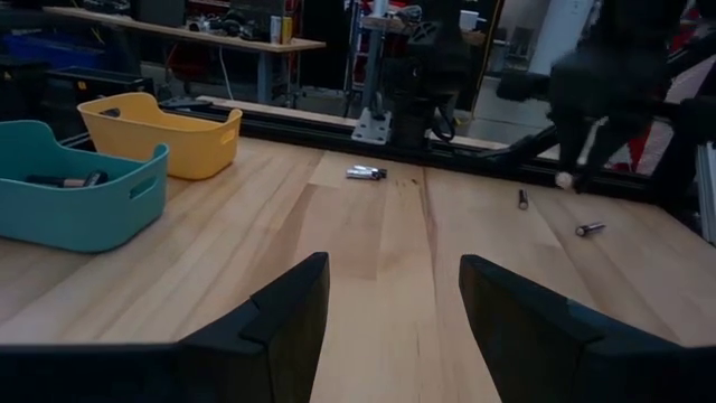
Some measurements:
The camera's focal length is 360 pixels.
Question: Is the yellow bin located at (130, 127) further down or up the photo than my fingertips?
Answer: up

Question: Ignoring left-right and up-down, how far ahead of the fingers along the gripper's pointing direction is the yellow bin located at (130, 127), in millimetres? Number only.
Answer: 266

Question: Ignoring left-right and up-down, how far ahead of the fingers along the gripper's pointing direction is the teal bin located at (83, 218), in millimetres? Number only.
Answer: 134

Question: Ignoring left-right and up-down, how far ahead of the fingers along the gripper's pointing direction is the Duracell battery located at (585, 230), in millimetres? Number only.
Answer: 270

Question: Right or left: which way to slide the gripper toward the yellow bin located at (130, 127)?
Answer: left

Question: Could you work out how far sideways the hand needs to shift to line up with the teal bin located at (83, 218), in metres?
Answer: left by 0.203

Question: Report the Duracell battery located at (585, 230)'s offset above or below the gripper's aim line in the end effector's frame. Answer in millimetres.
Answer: down by 106

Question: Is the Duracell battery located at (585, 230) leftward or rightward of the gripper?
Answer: right

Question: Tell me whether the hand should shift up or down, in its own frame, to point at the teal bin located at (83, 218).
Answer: down

